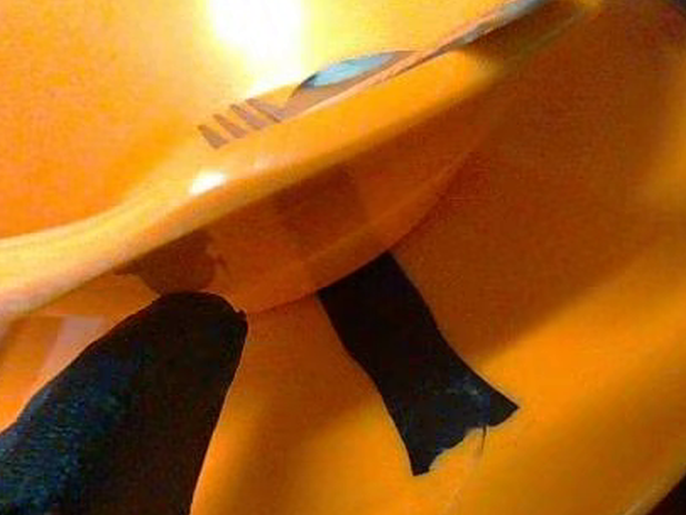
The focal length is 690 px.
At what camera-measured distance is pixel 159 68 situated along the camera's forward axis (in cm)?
19.5

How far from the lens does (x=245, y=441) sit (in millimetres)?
110

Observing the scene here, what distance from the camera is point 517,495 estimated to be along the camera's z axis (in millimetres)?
84

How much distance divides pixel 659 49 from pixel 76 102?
14.8cm

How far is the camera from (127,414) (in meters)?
0.069

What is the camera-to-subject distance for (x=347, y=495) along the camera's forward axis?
0.096 metres

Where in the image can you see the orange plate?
(610, 362)

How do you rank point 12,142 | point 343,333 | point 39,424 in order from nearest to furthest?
1. point 39,424
2. point 343,333
3. point 12,142

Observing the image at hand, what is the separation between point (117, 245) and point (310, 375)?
5.6 cm

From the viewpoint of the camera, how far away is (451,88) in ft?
0.190

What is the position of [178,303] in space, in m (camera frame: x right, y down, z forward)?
(-0.022, 0.006, 0.094)

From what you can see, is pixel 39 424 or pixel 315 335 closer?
pixel 39 424

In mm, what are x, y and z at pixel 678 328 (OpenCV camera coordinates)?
(45, 10, 86)

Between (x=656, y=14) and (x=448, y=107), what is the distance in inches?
2.97

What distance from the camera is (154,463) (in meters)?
0.075

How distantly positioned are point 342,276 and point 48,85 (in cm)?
11.2

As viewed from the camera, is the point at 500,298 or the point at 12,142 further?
the point at 12,142

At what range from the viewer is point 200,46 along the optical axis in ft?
0.647
